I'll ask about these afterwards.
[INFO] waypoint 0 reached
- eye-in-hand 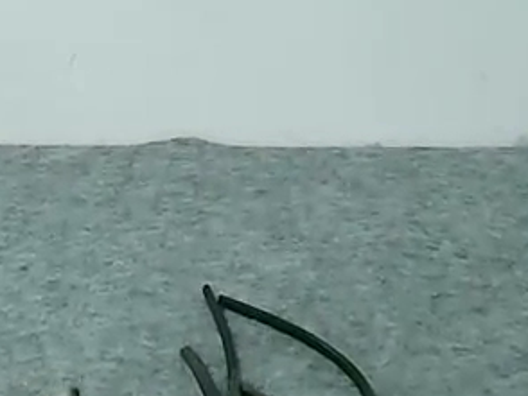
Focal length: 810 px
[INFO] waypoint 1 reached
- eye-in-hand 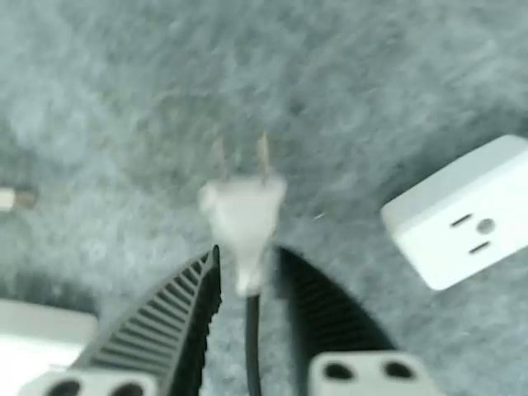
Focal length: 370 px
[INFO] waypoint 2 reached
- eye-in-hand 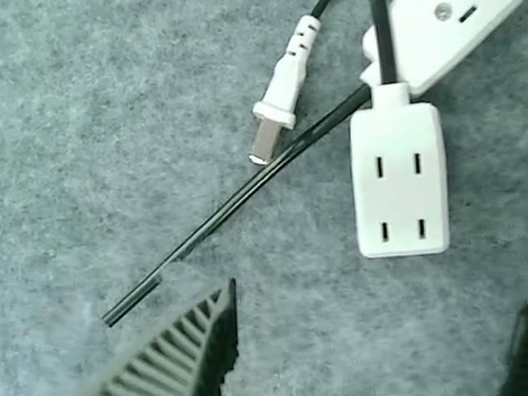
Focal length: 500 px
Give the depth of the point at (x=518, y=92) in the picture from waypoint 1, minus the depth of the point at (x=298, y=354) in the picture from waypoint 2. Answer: -6.7 centimeters
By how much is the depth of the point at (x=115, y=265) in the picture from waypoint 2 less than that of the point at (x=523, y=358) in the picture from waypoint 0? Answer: 11.1 centimeters
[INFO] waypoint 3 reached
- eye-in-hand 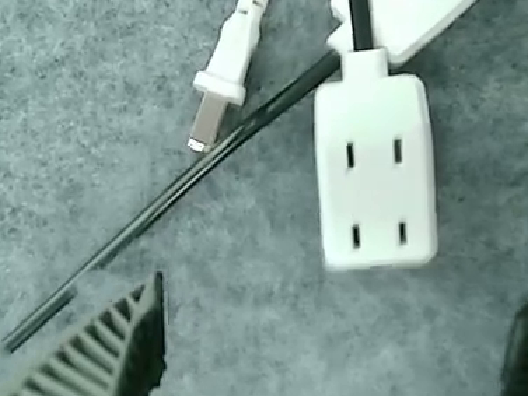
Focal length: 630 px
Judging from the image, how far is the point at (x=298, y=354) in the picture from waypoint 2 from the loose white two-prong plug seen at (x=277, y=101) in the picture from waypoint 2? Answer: 9.4 centimeters
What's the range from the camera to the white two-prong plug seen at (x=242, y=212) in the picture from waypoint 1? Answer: 11.4 centimeters
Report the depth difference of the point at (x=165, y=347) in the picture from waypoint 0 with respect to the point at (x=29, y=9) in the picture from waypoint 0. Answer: -12.3 centimeters
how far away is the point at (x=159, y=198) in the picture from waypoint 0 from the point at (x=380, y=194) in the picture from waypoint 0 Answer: 11.3 centimeters
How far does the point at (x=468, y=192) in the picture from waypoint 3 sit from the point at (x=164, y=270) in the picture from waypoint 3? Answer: 9.2 centimeters
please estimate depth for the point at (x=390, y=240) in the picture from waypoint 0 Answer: 38.5 centimeters
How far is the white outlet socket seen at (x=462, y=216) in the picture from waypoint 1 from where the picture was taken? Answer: 11.3 centimeters
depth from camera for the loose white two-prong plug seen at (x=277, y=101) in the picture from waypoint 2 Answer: 17.6 centimeters
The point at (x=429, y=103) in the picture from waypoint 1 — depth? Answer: 12.4 centimeters
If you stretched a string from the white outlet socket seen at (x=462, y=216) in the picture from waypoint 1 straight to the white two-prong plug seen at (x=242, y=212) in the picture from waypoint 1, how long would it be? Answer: 6.7 centimeters
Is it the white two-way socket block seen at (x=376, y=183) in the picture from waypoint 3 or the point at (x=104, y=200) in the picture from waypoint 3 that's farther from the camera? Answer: the point at (x=104, y=200) in the picture from waypoint 3
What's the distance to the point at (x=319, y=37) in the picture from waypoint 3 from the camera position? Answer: 18.9 centimeters
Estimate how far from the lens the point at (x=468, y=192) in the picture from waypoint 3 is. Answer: 18.6 centimeters
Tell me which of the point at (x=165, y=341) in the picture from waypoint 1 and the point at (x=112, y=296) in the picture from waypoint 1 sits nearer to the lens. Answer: the point at (x=165, y=341) in the picture from waypoint 1
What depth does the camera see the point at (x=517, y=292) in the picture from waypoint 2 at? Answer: 17.8 centimeters
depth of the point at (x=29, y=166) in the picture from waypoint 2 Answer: 20.5 centimeters
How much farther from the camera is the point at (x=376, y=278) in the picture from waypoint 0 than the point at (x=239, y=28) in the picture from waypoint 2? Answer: 16.5 centimeters
